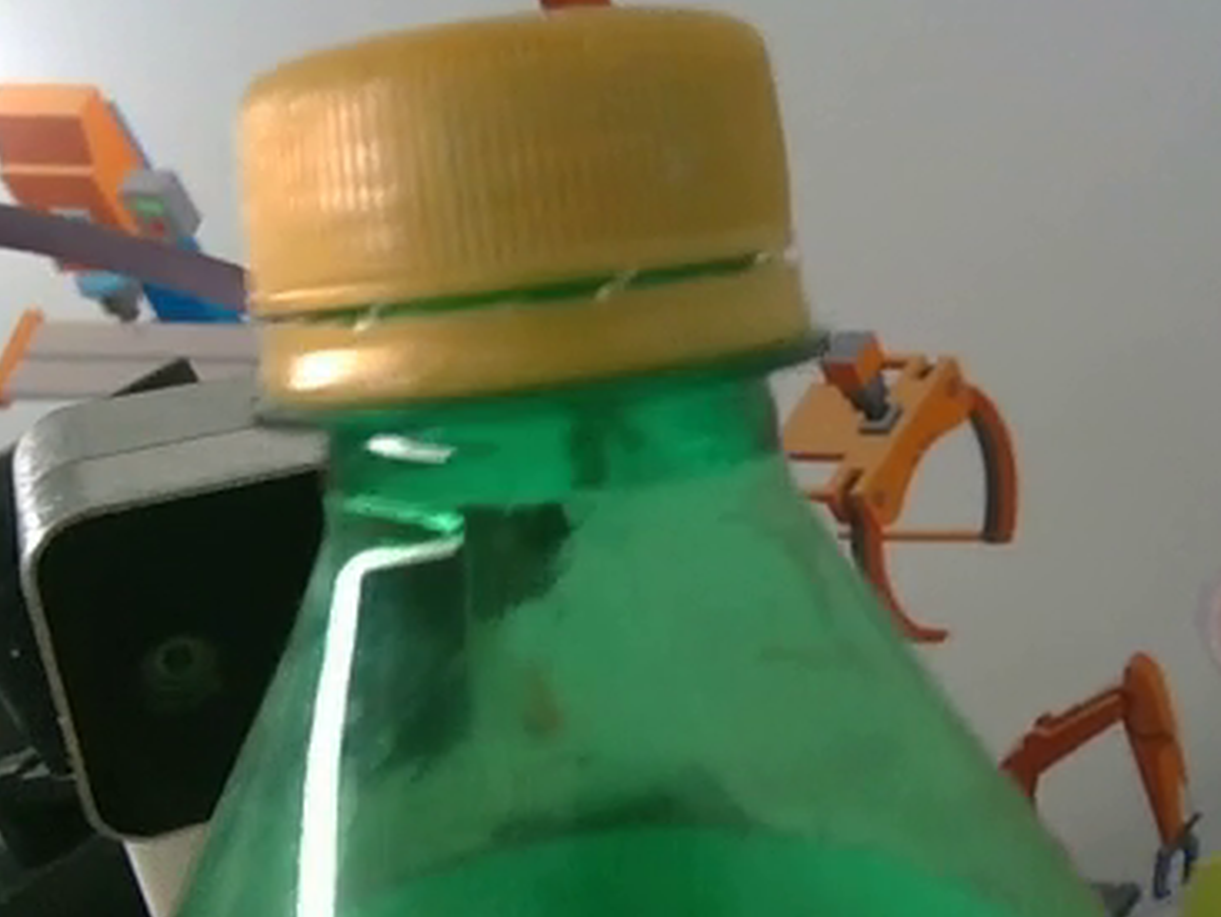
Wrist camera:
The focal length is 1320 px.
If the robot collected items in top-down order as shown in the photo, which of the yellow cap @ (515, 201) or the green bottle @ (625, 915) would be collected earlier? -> the yellow cap
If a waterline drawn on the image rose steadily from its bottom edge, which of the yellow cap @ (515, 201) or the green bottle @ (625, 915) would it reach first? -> the green bottle
